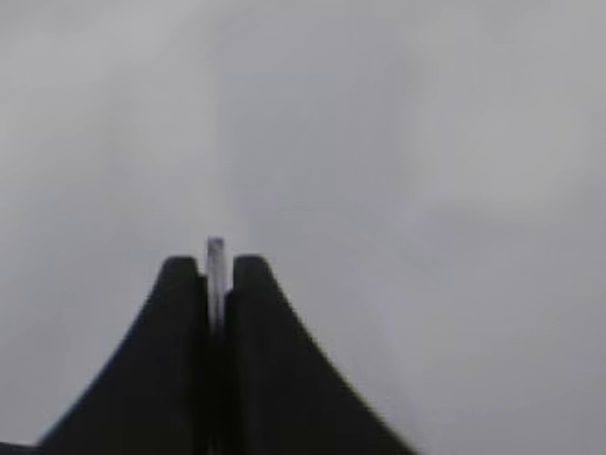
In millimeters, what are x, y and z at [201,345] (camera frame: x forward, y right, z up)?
(95, -11, -12)

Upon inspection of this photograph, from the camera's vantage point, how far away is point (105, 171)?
1.348ft

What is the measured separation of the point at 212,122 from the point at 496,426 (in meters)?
0.18

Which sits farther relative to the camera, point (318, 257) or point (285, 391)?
point (318, 257)

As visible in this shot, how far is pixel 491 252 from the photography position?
34.2 cm

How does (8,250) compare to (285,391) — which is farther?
(8,250)

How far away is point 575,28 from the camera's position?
38.7cm

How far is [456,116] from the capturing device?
1.239 feet

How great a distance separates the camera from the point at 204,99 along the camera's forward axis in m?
0.42

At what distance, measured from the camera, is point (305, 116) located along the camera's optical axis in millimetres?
398

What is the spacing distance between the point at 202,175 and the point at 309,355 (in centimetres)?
30.7

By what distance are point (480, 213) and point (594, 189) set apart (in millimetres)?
41

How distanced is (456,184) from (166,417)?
11.46 inches

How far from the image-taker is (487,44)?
1.290 feet

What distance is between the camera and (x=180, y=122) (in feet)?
1.36

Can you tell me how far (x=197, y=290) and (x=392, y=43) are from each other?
1.051ft

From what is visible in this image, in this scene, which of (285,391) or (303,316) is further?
(303,316)

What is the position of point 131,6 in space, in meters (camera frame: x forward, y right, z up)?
(0.469, -0.092, 0.118)

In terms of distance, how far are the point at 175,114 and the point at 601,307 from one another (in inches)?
7.99

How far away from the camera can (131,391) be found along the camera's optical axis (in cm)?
8.5

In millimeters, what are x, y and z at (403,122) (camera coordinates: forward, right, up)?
(383, 42, 45)
